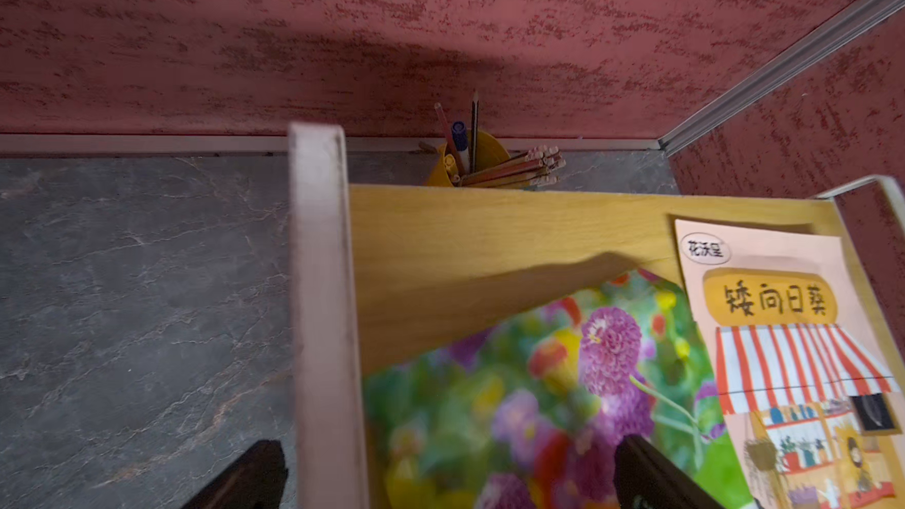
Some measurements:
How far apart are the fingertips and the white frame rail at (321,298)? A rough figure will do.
The fingertips are 56 mm from the white frame rail at (321,298).
